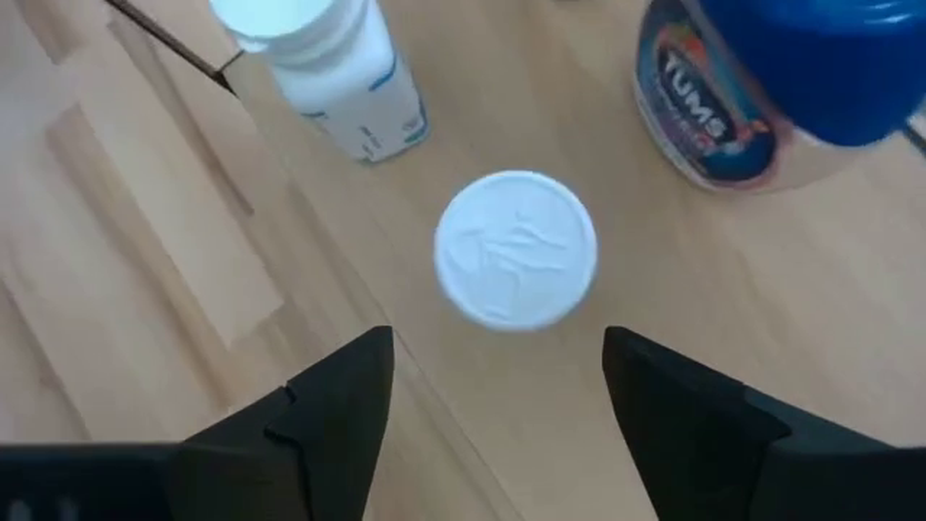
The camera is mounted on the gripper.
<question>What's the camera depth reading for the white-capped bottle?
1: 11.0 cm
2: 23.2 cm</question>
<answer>1: 11.0 cm</answer>
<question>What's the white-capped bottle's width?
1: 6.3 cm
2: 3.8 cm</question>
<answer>2: 3.8 cm</answer>
